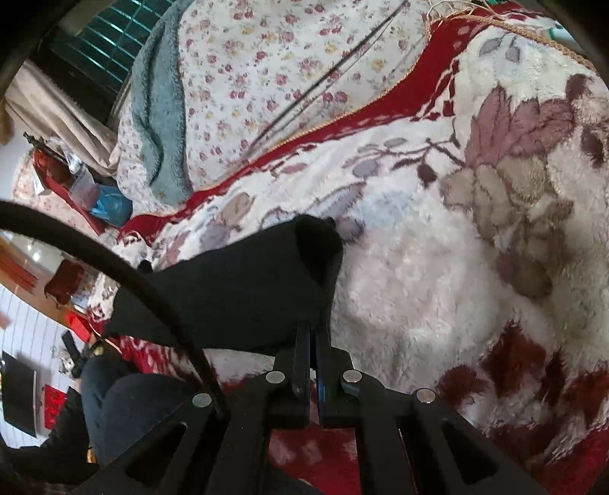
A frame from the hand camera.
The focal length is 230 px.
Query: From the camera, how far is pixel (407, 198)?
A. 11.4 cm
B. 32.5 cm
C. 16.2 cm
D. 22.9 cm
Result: C
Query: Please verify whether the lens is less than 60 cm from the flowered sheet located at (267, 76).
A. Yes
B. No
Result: A
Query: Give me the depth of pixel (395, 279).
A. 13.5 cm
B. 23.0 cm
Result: A
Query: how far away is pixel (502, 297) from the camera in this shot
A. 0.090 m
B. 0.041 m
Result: A
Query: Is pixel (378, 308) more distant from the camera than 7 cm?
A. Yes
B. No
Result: A
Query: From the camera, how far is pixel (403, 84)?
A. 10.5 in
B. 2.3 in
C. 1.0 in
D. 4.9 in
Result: A
